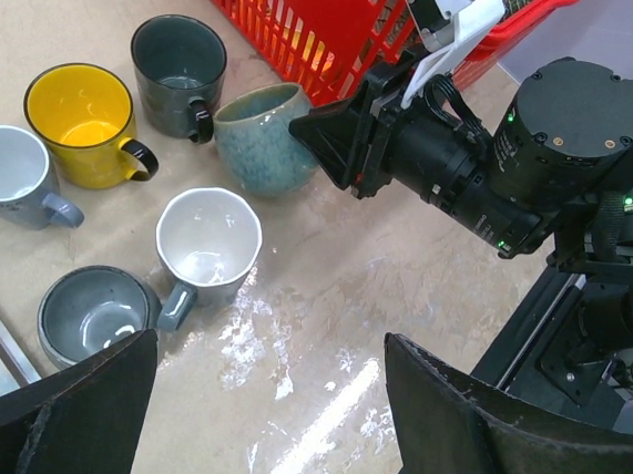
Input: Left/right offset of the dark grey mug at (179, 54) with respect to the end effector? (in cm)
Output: 11.1 cm left
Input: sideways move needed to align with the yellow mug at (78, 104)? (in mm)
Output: 198 mm left
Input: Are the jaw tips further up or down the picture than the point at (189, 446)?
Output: Up
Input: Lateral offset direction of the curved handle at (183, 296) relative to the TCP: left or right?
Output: Left
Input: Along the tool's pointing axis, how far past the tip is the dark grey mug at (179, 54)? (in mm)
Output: Roughly 396 mm
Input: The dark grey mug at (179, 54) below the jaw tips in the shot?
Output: No
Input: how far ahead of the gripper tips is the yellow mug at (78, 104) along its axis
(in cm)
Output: Roughly 31.7 cm
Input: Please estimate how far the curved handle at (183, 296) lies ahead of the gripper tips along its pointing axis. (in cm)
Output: Roughly 12.5 cm
